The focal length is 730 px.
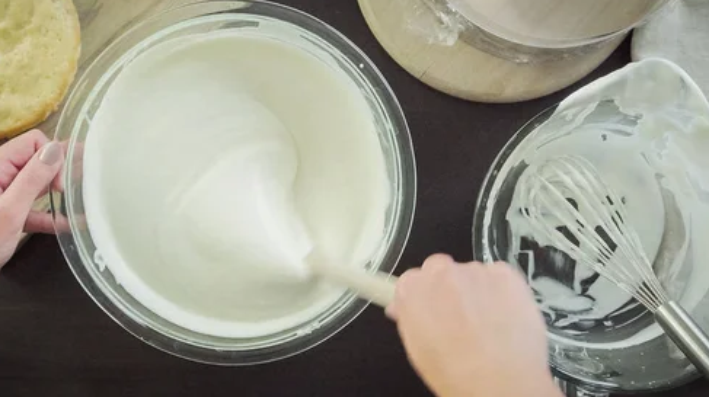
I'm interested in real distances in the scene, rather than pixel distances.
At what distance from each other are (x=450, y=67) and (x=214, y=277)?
13.1 inches

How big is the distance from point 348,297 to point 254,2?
297 mm

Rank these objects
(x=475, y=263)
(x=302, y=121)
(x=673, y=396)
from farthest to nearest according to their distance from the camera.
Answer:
(x=673, y=396), (x=302, y=121), (x=475, y=263)

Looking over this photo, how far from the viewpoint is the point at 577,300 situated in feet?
2.57

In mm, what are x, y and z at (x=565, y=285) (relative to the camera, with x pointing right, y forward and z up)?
(224, 786, -93)

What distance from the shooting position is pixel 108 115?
26.8 inches

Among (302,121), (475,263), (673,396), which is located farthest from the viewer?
(673,396)

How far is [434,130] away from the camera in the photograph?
814 mm

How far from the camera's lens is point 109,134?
68 cm

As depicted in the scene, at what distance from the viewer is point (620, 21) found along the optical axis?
2.72 feet

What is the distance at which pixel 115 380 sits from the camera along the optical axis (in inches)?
32.7

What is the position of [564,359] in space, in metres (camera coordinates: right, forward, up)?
(0.20, 0.69, -0.15)

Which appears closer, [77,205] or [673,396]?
[77,205]

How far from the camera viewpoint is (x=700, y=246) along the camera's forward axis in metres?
0.77

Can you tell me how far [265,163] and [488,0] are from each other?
337 millimetres

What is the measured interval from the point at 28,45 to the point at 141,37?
0.14 meters

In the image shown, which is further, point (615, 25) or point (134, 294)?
point (615, 25)

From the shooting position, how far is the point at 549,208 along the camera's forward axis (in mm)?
754

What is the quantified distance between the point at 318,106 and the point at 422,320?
0.80ft

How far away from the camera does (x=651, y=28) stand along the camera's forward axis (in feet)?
2.60

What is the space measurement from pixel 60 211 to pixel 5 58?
19 centimetres

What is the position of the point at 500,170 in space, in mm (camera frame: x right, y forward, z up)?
(143, 725, 27)

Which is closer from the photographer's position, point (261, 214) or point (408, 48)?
point (261, 214)
